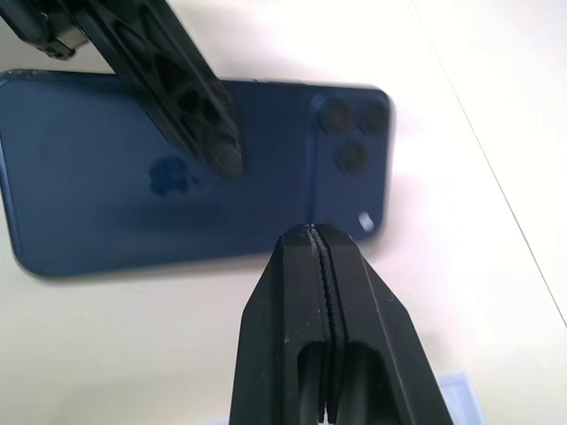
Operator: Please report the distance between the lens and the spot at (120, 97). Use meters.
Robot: It's roughly 0.112 meters from the lens.
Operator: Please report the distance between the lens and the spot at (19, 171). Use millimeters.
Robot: About 110 millimeters.
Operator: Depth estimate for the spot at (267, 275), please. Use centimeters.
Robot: Somewhere near 7.1 centimeters.
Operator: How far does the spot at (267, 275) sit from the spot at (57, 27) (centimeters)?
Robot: Close to 9.8 centimeters.
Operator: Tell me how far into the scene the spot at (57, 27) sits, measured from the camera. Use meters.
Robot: Approximately 0.103 meters.
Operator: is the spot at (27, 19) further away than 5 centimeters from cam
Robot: Yes.
